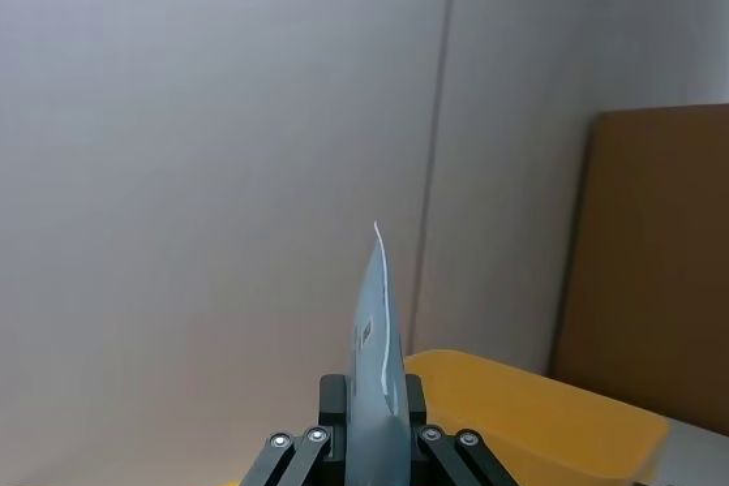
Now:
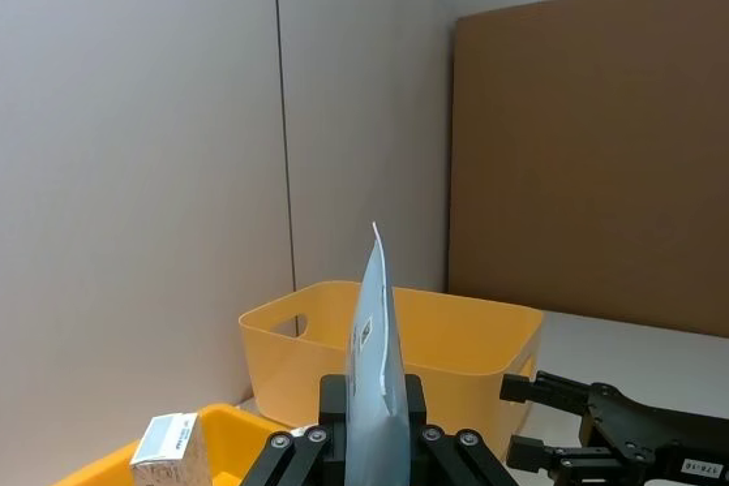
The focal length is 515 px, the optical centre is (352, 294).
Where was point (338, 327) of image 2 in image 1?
[445, 396]
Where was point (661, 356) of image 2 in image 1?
out of view
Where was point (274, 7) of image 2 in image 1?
[436, 96]
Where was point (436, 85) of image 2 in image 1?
[569, 174]
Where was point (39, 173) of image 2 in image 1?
[227, 224]
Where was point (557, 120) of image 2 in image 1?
[695, 223]
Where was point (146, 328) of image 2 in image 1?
[280, 369]
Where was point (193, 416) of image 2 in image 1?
hidden
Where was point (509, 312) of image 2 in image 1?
[629, 413]
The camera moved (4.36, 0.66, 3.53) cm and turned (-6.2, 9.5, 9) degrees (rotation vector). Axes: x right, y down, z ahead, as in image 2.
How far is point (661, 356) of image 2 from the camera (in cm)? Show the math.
In image 1: out of view, so can't triangulate
Estimated depth ≈ 73.3 cm
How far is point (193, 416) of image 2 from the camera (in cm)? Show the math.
In image 1: hidden, so can't triangulate
Estimated depth ≈ 38.8 cm
